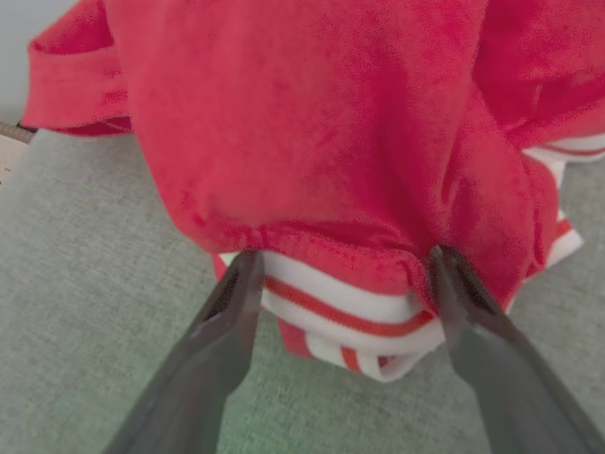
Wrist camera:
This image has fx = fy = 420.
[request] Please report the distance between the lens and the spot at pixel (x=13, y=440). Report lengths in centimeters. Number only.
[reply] 12.4
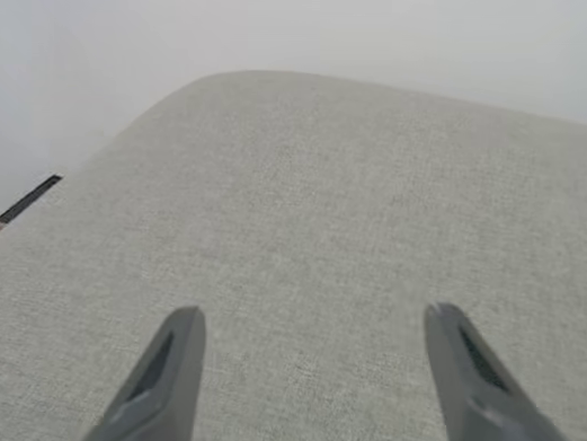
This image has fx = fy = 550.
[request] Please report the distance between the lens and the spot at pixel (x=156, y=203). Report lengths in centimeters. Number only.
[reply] 31.9
